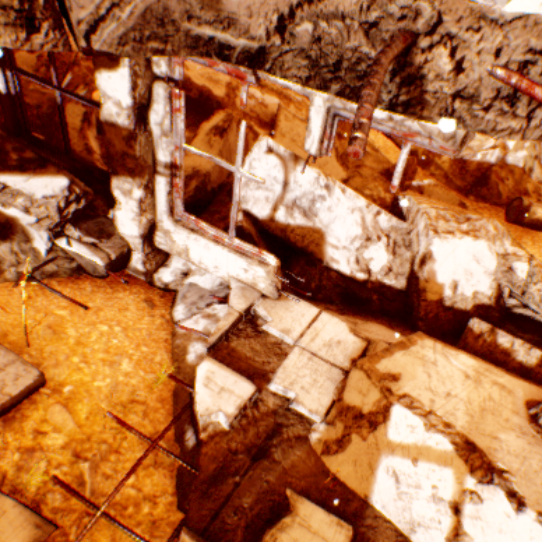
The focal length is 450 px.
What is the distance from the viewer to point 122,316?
183 inches

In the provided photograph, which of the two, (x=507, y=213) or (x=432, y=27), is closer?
(x=432, y=27)

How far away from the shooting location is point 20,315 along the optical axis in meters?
4.26

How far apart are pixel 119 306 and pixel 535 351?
14.0 feet

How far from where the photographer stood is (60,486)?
11.1 feet

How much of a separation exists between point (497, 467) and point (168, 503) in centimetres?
253

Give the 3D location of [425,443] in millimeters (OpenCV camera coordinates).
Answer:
(1152, 1283, 3180)

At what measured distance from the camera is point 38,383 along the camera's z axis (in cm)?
372

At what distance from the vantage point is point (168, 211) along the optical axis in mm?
4549

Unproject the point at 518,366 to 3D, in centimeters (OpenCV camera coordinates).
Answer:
(252, 98, 429)

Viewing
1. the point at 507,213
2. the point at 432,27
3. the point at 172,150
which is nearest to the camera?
the point at 432,27

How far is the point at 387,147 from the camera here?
9.59 m

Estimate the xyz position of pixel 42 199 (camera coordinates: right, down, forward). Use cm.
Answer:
(-204, -64, 427)

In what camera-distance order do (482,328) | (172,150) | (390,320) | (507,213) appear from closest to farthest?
(172,150) → (482,328) → (390,320) → (507,213)

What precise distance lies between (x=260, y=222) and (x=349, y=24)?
12.5 feet

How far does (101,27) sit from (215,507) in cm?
276

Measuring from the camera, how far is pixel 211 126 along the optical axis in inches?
232

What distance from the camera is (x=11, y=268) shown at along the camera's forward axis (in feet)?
14.9

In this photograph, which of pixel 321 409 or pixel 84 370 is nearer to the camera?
pixel 321 409

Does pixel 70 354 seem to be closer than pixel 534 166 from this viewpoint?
Yes

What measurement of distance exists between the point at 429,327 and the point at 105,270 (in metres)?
3.56

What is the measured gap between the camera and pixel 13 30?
1219 mm

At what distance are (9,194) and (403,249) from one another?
4.08 meters
